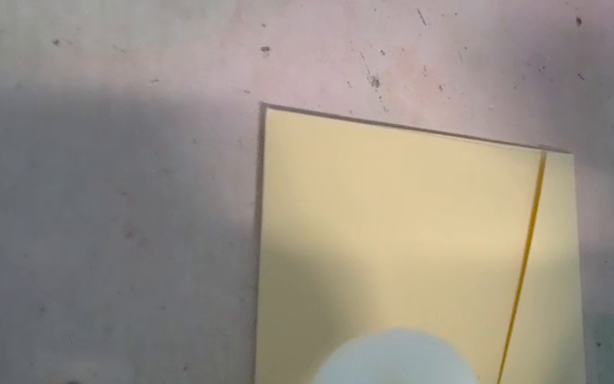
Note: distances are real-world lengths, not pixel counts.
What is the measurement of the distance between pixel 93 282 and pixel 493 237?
105mm

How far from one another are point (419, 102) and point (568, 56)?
7.2 centimetres

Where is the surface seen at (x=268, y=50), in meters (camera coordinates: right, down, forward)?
(-0.009, -0.033, 0.128)

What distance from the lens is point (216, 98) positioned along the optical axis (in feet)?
0.401

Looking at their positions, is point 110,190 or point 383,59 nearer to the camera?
point 110,190

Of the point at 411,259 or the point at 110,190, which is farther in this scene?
the point at 411,259

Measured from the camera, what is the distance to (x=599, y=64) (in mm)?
179

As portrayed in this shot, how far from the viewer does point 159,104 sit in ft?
0.385

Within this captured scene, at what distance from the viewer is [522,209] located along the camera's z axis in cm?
15.6

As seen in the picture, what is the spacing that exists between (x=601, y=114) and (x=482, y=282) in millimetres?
83

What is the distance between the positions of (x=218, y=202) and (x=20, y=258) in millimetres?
37

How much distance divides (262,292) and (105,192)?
39 millimetres

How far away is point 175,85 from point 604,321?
154mm

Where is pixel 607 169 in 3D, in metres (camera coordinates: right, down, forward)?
(0.111, -0.007, 0.175)

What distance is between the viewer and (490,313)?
0.147 metres

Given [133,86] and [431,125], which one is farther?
[431,125]

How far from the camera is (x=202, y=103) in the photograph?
121 mm

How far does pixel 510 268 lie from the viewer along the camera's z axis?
15.2 cm

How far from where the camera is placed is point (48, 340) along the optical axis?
107 mm

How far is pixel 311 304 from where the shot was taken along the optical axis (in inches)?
4.99

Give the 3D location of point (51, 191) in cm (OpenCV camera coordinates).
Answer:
(-4.8, -0.1, 10.9)
